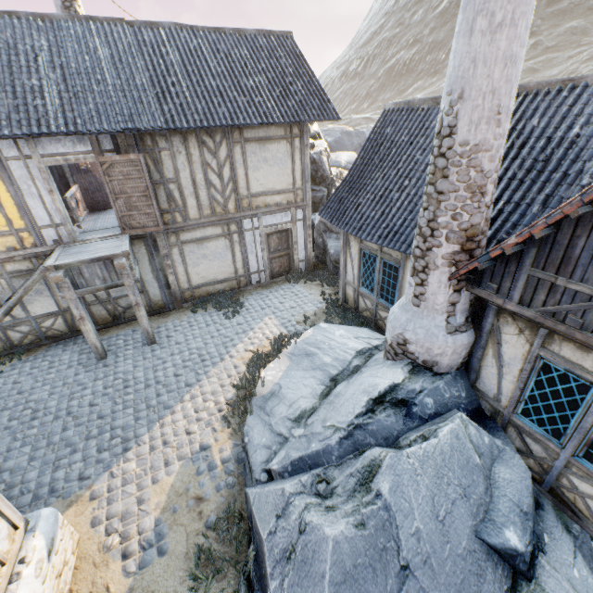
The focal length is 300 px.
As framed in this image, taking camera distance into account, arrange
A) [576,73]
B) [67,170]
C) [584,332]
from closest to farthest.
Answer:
[584,332], [67,170], [576,73]

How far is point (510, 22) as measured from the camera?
11.4 feet

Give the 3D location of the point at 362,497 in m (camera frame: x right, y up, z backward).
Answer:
(0.86, -2.60, -3.85)

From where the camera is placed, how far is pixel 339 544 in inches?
131

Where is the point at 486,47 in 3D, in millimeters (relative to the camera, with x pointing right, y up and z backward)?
(2328, 3042, -3625)

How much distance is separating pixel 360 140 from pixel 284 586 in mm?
38432

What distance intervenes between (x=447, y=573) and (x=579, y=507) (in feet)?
8.90

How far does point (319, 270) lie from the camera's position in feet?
41.7

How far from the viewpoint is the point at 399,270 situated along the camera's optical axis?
755 cm

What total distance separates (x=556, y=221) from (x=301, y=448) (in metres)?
4.73

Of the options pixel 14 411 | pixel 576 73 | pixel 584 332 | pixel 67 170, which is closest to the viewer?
pixel 584 332

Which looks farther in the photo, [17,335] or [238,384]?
[17,335]

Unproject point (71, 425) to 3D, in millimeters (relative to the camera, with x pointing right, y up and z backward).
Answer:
(-5148, -2961, -6793)

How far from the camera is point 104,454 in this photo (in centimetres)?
612

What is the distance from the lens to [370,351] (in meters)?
7.86

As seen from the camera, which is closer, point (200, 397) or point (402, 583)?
point (402, 583)

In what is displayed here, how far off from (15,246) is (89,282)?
2609mm

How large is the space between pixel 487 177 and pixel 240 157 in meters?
7.89

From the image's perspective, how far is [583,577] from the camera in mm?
4043

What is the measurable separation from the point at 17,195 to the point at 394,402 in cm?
1048

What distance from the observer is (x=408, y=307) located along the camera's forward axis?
226 inches

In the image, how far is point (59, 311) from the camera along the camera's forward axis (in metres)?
9.38

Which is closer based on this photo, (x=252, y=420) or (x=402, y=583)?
(x=402, y=583)
